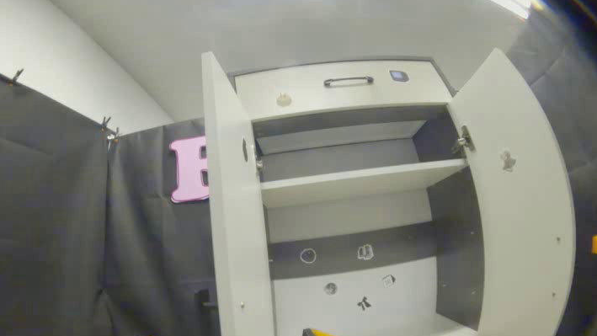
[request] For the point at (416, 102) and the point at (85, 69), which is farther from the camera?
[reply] The farther one is the point at (85, 69).
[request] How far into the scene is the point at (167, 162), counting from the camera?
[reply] Around 36.9 inches.
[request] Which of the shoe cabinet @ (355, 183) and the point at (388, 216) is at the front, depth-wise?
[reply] That's the shoe cabinet @ (355, 183).
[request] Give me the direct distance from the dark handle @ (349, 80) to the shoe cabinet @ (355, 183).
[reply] approx 10.0 inches
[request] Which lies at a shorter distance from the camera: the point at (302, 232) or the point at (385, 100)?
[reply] The point at (385, 100) is the nearer one.
